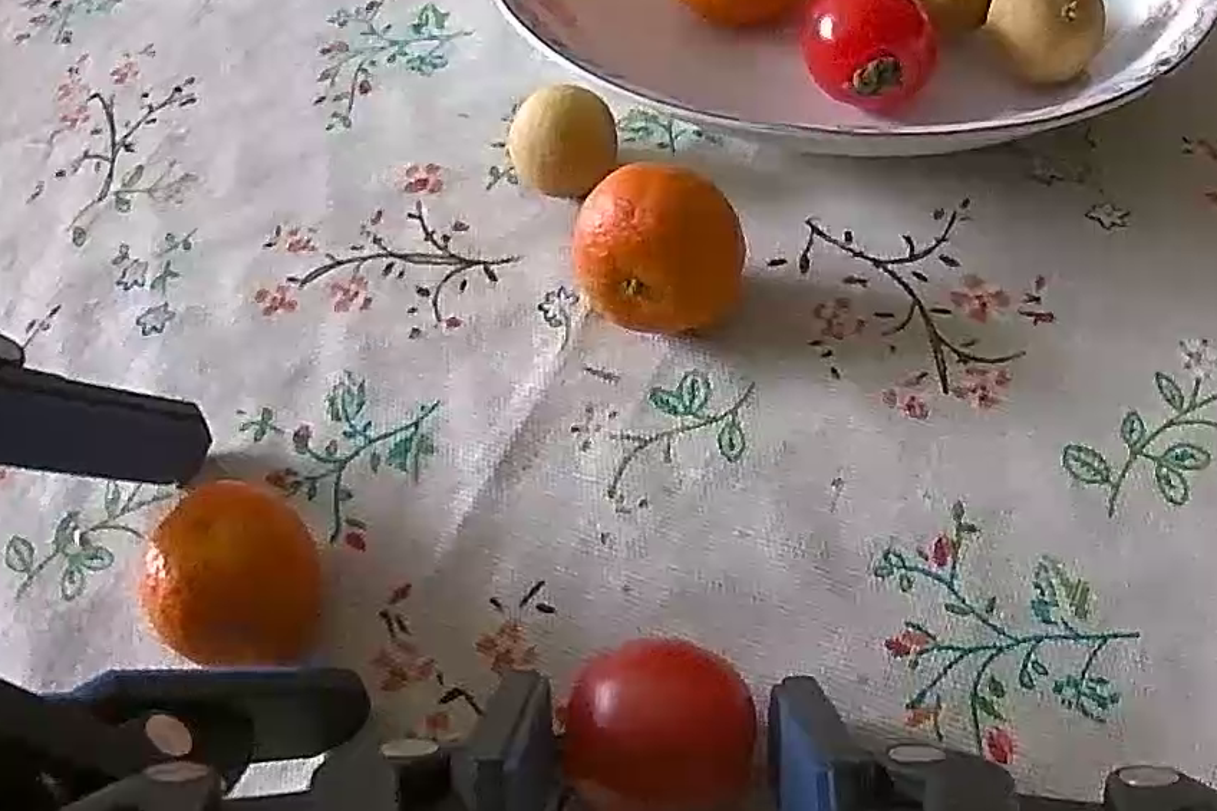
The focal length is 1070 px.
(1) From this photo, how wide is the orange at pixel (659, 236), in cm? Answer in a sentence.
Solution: Edge to edge, the orange at pixel (659, 236) spans 3cm.
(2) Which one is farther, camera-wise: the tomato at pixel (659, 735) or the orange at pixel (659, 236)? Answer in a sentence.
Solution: Given the tomato at pixel (659, 735) and the orange at pixel (659, 236), the farther one from the lens is the orange.
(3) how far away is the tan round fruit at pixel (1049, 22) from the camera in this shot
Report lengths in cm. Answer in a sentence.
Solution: The tan round fruit at pixel (1049, 22) sits 21cm from the camera.
